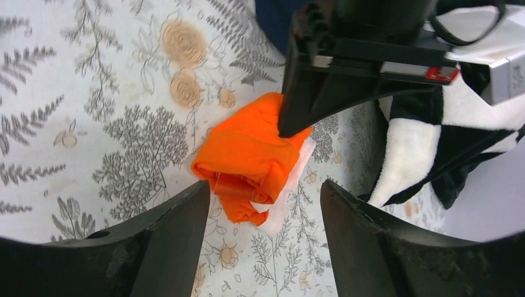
Approach-axis distance from fingertips to the floral cloth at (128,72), please. (in m) -> About 0.086 meters.
Operator check: the floral cloth left or right of TCP? -> Left.
